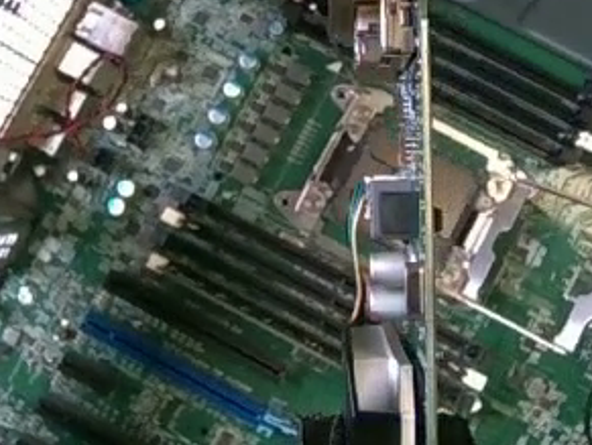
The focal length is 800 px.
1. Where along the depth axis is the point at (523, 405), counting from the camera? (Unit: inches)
The depth is 14.2 inches.
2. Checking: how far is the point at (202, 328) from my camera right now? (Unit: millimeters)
It's 360 millimeters away.
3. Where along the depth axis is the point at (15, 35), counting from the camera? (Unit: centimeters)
30.6 centimeters or so.
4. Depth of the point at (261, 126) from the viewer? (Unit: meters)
Approximately 0.364 meters.
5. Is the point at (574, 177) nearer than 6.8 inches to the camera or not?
no
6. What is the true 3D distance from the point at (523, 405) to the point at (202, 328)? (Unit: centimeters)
Roughly 14.6 centimeters.
